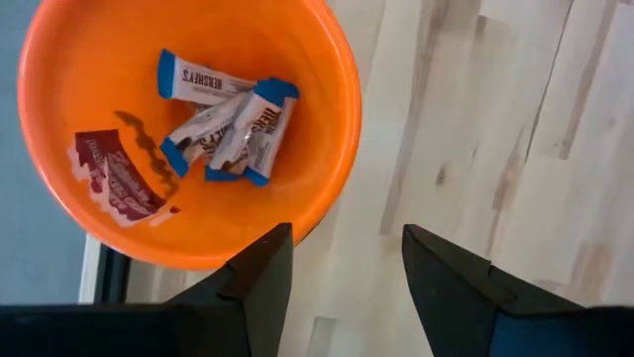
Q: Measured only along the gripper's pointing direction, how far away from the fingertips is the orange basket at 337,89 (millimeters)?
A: 81mm
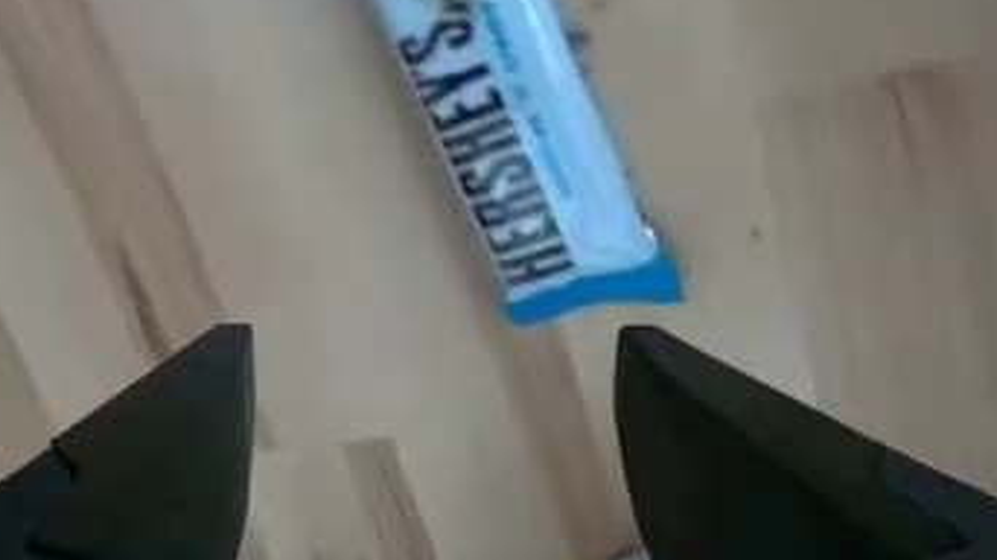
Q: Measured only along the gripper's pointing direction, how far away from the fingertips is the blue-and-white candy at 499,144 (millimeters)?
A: 69mm
